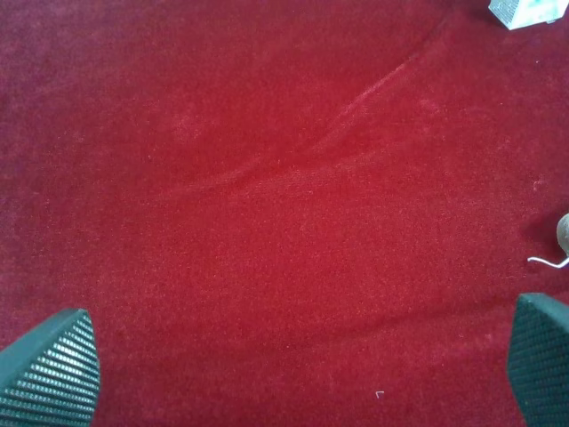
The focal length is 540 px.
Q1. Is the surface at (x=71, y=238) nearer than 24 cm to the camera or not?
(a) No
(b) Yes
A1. a

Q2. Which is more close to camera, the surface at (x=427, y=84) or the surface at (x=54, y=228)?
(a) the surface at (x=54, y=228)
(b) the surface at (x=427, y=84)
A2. a

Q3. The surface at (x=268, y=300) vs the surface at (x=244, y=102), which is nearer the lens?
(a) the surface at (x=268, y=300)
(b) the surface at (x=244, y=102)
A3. a

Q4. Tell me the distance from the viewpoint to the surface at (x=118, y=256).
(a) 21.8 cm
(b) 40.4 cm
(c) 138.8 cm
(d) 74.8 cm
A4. b

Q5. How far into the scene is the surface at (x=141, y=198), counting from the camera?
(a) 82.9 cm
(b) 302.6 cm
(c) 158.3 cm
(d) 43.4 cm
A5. d

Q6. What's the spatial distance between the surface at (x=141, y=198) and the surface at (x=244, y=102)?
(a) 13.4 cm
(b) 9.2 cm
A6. a

